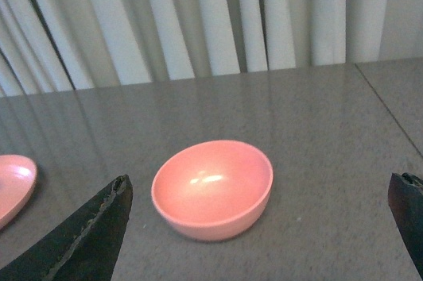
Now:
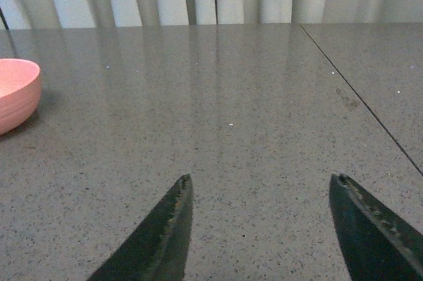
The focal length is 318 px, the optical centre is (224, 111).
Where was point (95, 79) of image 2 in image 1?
[157, 153]
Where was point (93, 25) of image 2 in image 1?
[149, 80]
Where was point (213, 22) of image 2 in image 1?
[264, 68]
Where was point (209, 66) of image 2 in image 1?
[266, 131]
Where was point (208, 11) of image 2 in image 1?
[259, 58]
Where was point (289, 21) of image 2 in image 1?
[343, 61]
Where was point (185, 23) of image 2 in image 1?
[236, 71]
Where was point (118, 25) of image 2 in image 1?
[171, 77]
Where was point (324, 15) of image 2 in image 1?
[381, 50]
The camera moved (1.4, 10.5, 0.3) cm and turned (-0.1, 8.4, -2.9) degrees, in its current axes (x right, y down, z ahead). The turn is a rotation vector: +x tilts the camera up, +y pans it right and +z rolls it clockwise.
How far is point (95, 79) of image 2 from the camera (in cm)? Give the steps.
Match in image 1: (157, 153)
Lens distortion: small
Without the rotation = (157, 153) rotated by (0.1, -8.4, 2.9) degrees = (104, 149)
Parallax in y = 149 - 79 = 70 px
Pixels from centre = 149 - 111 = 38 px
Depth = (focal length · move down - pixels from centre · move ahead) / parallax = (318 · 10.5 - 38 · 0.3) / 70 = (3339 - 11.4) / 70 = 3327.6 / 70 = 47.5 cm
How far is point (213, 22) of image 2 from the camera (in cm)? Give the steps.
Match in image 1: (264, 68)
Lens distortion: small
Without the rotation = (264, 68) rotated by (0.1, -8.4, 2.9) degrees = (219, 69)
Parallax in y = 69 - 22 = 47 px
Pixels from centre = 69 - 111 = -42 px
Depth = (focal length · move down - pixels from centre · move ahead) / parallax = (318 · 10.5 - (-42) · 0.3) / 47 = (3339 - (-12.6)) / 47 = 3351.6 / 47 = 71.3 cm
